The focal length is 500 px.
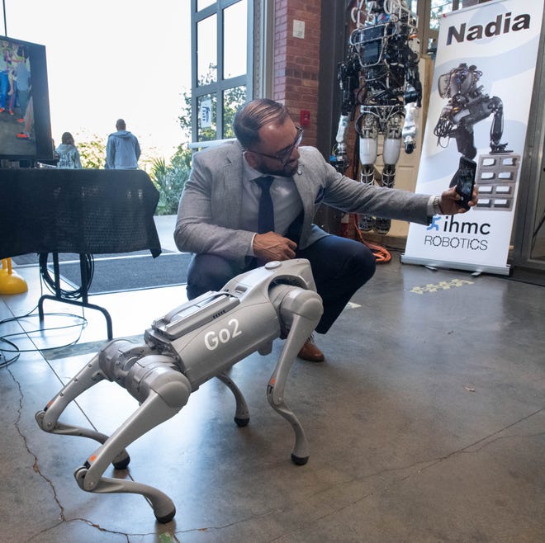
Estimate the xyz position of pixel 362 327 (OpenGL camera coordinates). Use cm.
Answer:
(46, -28, -255)

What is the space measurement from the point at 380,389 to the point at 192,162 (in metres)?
1.09

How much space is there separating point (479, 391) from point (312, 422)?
26.7 inches

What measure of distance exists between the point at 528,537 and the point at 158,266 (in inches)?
131

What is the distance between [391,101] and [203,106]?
275 cm

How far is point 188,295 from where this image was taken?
191 centimetres

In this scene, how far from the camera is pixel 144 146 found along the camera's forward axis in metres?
9.13

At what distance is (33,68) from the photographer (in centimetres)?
235

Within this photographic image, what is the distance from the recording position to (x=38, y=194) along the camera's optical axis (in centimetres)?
207

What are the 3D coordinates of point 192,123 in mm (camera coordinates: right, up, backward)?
(-942, 1752, -5906)

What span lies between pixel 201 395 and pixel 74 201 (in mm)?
1028

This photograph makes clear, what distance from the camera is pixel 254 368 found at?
202 centimetres

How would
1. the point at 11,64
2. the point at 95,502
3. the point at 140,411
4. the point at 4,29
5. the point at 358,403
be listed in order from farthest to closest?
the point at 4,29, the point at 11,64, the point at 358,403, the point at 95,502, the point at 140,411

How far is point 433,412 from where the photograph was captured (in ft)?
5.48

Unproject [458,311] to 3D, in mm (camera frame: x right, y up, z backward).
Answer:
(1068, -230, -2867)

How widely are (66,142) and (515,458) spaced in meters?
6.24

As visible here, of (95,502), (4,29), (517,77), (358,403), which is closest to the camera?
(95,502)

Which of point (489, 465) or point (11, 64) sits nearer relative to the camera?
point (489, 465)

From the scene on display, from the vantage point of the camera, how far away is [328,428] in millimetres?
1552

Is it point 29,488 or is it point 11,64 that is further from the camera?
point 11,64

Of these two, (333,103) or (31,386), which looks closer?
(31,386)

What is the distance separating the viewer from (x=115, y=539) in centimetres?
107

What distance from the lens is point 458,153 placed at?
13.0ft
